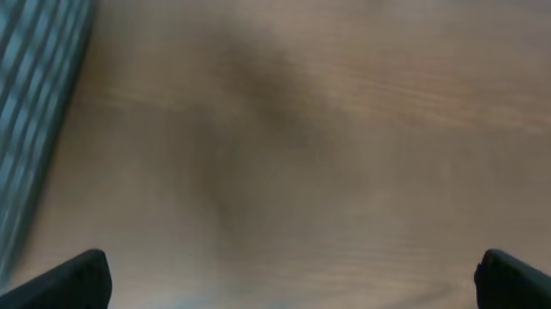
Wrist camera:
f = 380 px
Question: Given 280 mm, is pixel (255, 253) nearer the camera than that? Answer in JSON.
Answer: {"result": false}

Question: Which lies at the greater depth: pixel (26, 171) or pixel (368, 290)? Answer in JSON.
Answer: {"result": "pixel (368, 290)"}

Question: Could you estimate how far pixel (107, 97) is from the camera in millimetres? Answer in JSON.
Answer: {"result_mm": 404}

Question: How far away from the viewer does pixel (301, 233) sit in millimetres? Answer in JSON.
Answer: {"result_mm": 386}

